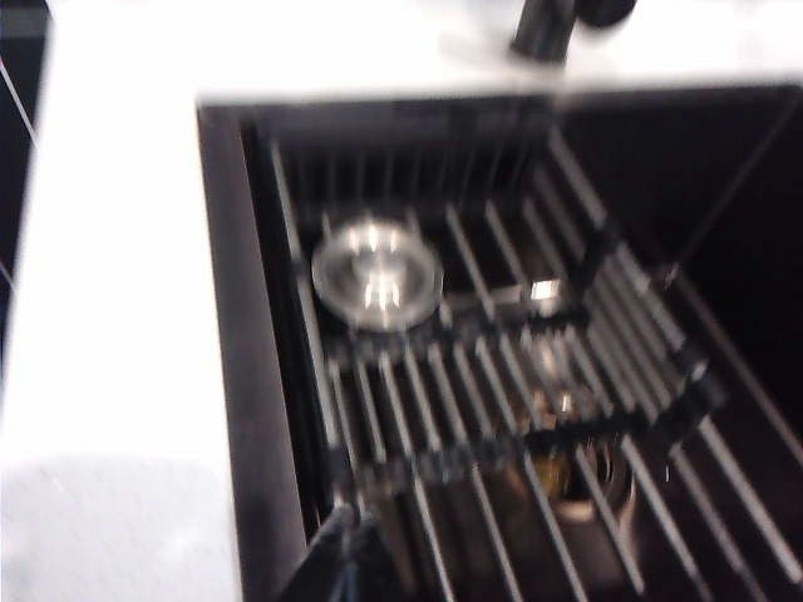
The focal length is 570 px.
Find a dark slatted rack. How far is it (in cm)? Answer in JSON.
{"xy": [503, 376], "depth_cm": 35.9}
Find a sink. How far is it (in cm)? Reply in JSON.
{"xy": [740, 187], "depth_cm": 53.0}
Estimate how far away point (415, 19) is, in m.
0.468
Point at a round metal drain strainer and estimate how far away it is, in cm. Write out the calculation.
Location: (378, 272)
Endpoints: (331, 234), (424, 320)
Apparent span = sqrt((424 - 331)^2 + (320 - 234)^2) = 127 px
True span: about 8.8 cm
Depth = focal length * true span / apparent span = 570 * 8.8 / 127 = 39.5 cm
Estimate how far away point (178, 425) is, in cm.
23.3
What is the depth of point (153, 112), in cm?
35.3
